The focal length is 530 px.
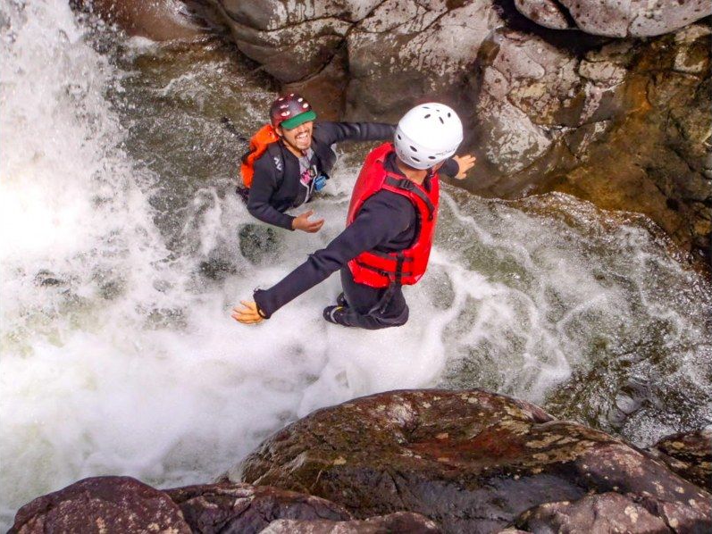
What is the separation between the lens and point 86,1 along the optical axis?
6.31m

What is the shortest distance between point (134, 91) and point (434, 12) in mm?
3729

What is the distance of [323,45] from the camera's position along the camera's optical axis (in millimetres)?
5843

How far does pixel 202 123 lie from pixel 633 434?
575cm

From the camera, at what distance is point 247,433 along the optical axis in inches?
200

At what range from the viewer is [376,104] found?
19.7ft

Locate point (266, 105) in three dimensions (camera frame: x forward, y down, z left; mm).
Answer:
(6624, -2013, 1115)

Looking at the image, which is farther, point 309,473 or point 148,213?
point 148,213

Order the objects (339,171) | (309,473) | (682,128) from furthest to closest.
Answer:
(339,171) → (682,128) → (309,473)

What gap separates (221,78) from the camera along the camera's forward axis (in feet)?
21.8

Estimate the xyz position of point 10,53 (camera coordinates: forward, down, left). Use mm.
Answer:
(5989, -2416, 3904)

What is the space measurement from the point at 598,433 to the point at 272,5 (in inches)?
193

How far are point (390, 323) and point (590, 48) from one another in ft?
11.0

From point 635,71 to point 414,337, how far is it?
138 inches

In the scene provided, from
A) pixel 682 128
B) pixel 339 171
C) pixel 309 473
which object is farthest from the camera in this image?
pixel 339 171

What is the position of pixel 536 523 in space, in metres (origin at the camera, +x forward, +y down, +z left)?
(2.78, 1.35, -0.95)

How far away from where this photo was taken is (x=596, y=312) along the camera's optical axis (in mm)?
5580

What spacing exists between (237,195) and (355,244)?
3.24m

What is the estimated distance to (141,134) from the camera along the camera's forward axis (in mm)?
6377

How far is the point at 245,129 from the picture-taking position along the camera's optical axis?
256 inches

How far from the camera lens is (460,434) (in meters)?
3.64

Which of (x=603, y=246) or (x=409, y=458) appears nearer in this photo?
(x=409, y=458)

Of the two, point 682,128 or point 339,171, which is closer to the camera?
point 682,128
